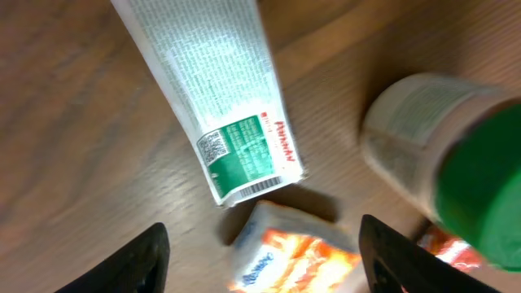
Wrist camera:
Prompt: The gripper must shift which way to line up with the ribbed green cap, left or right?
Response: Right

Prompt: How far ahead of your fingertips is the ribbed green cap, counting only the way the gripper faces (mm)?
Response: 10 millimetres

